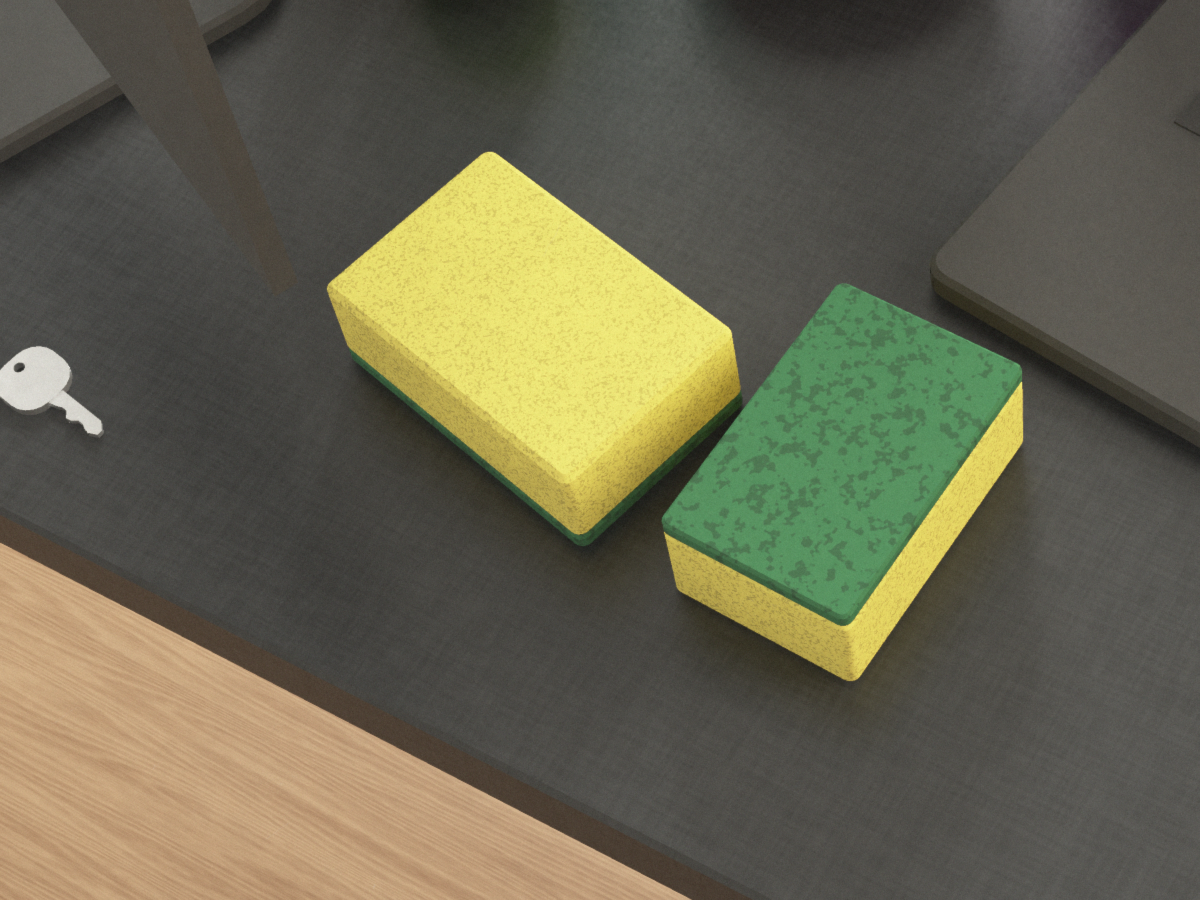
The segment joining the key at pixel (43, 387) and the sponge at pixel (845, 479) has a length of 27 cm.
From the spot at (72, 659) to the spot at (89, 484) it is 85 cm.
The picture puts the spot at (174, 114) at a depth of 79 cm.
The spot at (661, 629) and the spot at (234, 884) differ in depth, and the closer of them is the spot at (661, 629).
